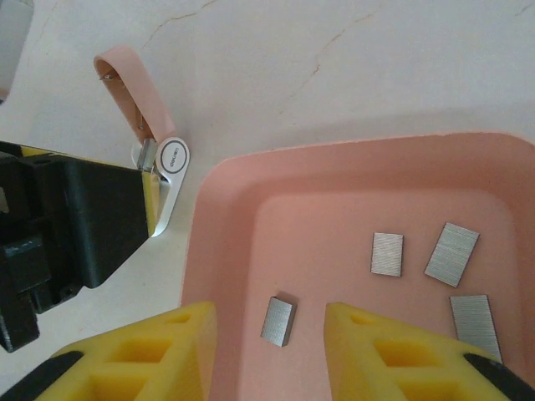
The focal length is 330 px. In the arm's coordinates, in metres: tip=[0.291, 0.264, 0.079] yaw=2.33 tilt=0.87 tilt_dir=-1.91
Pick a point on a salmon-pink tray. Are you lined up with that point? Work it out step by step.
Salmon-pink tray: pixel (226, 218)
Going straight down, the gripper lands at: (336, 310)
Error right in the image ≈ -0.046 m
Error up in the image ≈ 0.043 m
Image right, in the arm's axes = (cos(yaw), sin(yaw)) = (cos(2.33), sin(2.33)) = (-0.688, 0.725)
Image up, in the arm's axes = (-sin(yaw), cos(yaw)) = (-0.725, -0.688)
Move = error right × image right + error up × image up = -0.046 × (-0.688, 0.725) + 0.043 × (-0.725, -0.688) = (0.000, -0.063) m
New position = tip + move = (0.291, 0.264) + (0.000, -0.063) = (0.291, 0.201) m
Length of the move = √(0.000² + (-0.063)²) = 0.063 m
Lined up (within 0.02 m)? 0.063 ≥ 0.02, so no
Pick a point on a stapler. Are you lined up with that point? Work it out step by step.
Stapler: pixel (135, 83)
Going straight down, the gripper lands at: (336, 310)
Error right in the image ≈ -0.093 m
Error up in the image ≈ 0.119 m
Image right, in the arm's axes = (cos(yaw), sin(yaw)) = (cos(2.33), sin(2.33)) = (-0.688, 0.725)
Image up, in the arm's axes = (-sin(yaw), cos(yaw)) = (-0.725, -0.688)
Move = error right × image right + error up × image up = -0.093 × (-0.688, 0.725) + 0.119 × (-0.725, -0.688) = (-0.022, -0.149) m
New position = tip + move = (0.291, 0.264) + (-0.022, -0.149) = (0.269, 0.115) m
Length of the move = √((-0.022)² + (-0.149)²) = 0.151 m
Lined up (within 0.02 m)? 0.151 ≥ 0.02, so no
